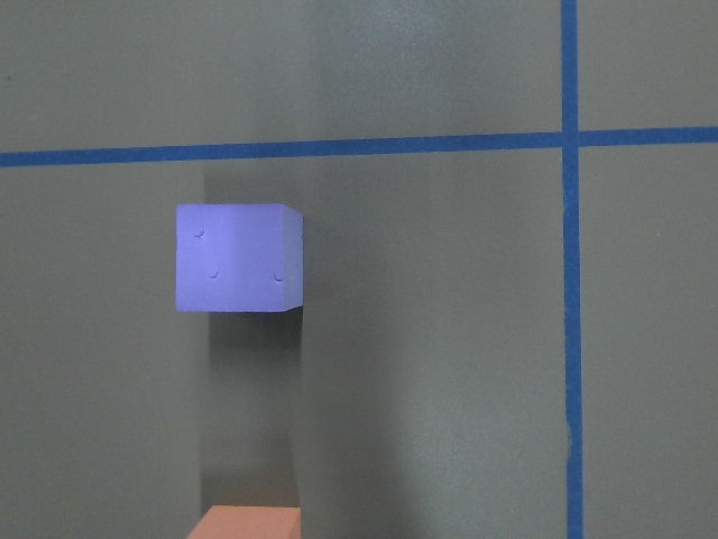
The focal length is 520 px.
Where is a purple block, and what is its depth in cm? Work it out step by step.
Location: (240, 264)
Opposite edges: (239, 204), (239, 311)
Size in the image = 311 − 204 = 107 px
Real size ≈ 5.9 cm
Distance from the camera = focal length × real size / size in the image = 520 × 5.9 / 107 = 28.7 cm
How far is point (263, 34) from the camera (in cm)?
34.7
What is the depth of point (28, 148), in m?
0.360
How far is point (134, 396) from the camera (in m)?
0.353
